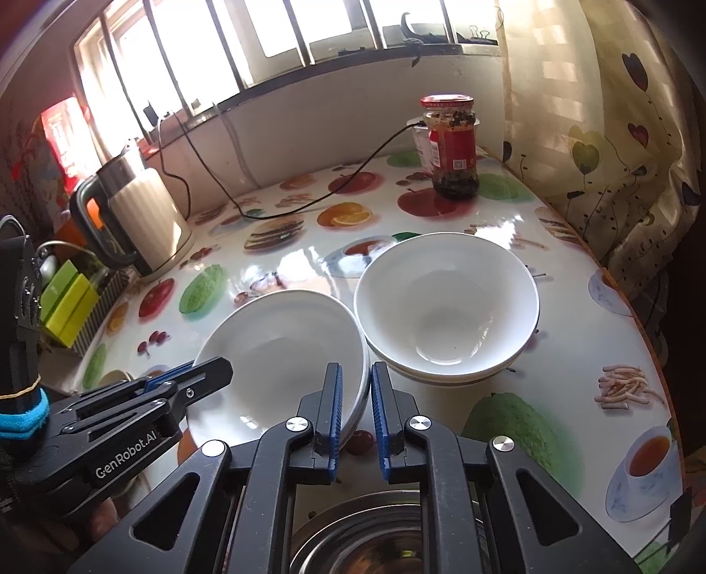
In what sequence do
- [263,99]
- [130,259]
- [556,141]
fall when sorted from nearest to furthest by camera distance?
[556,141] < [130,259] < [263,99]

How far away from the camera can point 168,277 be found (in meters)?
0.39

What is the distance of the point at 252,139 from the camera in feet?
1.52

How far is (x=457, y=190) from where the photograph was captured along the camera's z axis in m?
0.31

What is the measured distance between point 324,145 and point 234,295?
14.28 inches

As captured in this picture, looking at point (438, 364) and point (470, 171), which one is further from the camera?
point (470, 171)

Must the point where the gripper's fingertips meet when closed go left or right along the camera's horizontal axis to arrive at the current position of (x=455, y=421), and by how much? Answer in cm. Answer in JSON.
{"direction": "right", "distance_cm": 6.5}

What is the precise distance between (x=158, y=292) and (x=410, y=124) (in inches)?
19.00

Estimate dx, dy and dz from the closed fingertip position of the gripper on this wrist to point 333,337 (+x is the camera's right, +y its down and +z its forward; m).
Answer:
(-0.011, -0.015, 0.022)

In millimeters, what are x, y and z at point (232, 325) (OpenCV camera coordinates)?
(-78, 17, 165)

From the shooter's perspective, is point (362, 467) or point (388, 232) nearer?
point (362, 467)

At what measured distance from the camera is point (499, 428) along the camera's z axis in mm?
139

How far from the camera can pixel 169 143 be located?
439mm

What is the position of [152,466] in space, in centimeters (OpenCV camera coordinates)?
(-19.1, 15.9, 16.7)

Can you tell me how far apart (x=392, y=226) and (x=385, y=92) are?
0.31 m

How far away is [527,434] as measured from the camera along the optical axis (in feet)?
0.42

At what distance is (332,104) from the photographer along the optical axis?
1.366 ft

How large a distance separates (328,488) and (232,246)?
0.36 m

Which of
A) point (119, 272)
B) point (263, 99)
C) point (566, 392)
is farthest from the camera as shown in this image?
point (119, 272)

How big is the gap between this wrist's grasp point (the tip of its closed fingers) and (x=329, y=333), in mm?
33

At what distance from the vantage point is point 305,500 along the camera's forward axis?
0.14 metres

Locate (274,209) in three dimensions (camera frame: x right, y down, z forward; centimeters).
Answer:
(-13.4, -15.3, 43.5)

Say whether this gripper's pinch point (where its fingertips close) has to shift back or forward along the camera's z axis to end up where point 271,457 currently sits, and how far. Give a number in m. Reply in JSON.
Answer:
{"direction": "back", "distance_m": 0.067}

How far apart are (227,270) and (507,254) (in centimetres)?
32.9

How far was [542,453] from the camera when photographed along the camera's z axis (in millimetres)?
117

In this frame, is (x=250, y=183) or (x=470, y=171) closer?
(x=470, y=171)

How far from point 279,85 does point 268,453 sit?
56.4cm
